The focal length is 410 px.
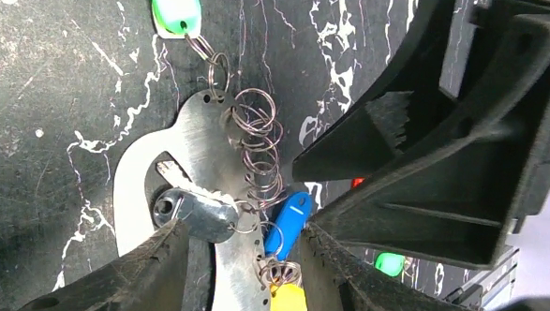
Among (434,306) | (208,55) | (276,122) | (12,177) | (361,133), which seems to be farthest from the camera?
(276,122)

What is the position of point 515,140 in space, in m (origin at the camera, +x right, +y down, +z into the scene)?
(0.089, -0.006, 0.156)

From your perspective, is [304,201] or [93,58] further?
[304,201]

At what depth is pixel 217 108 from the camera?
0.689ft

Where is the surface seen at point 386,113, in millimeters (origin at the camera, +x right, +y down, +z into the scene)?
(59, -22, 221)

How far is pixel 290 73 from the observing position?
250mm

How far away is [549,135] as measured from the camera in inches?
5.84

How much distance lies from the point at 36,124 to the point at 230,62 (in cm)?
10.2

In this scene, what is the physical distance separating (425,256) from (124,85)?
151mm

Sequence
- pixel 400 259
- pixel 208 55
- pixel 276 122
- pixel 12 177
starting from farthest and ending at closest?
pixel 400 259
pixel 276 122
pixel 208 55
pixel 12 177

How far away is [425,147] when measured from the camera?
0.537 feet

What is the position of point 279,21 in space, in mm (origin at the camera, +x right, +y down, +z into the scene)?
(2, -77, 238)

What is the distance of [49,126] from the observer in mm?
150

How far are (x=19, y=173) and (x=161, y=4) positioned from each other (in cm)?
9.2

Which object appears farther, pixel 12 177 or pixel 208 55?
pixel 208 55

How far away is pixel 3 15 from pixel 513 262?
807 millimetres

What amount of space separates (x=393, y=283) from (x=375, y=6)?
267 mm

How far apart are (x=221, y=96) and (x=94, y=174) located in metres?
0.08

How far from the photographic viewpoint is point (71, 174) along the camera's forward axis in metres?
0.16

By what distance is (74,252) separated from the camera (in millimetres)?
160

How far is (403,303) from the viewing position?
0.07 metres

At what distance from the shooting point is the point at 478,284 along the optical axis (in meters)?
0.59

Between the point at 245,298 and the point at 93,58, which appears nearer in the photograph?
the point at 93,58
